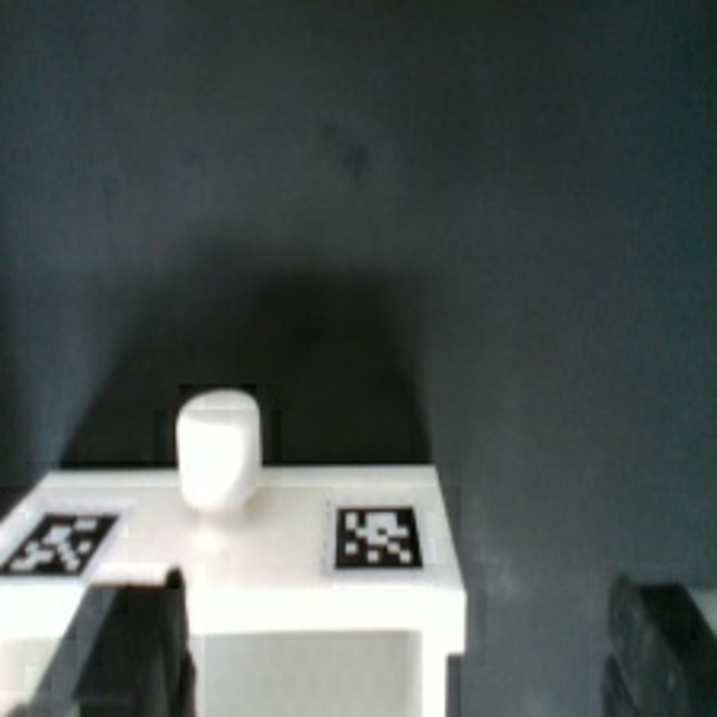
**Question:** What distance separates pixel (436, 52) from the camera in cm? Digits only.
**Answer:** 13

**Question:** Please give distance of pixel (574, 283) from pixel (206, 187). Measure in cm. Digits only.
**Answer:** 10

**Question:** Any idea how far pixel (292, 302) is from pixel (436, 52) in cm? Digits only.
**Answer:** 5

